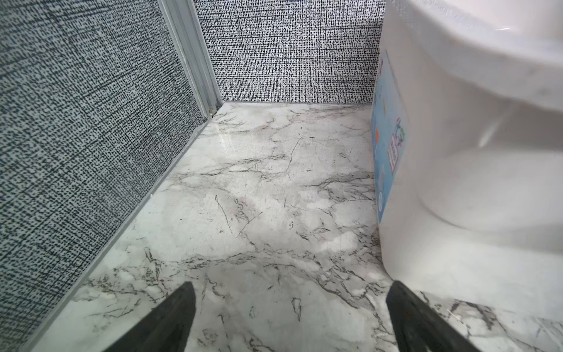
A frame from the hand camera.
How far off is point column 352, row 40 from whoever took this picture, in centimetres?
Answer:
Around 36.7 centimeters.
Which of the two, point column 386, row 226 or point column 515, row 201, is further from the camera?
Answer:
Point column 386, row 226.
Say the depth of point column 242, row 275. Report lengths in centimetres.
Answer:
Around 18.7 centimeters.
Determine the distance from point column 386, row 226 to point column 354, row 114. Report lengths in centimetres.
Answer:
Around 24.9 centimeters.
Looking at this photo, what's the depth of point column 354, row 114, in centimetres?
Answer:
Around 36.3 centimeters.
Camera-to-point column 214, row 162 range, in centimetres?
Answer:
Around 29.8 centimeters.
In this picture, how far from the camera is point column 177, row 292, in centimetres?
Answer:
Around 8.2 centimeters.
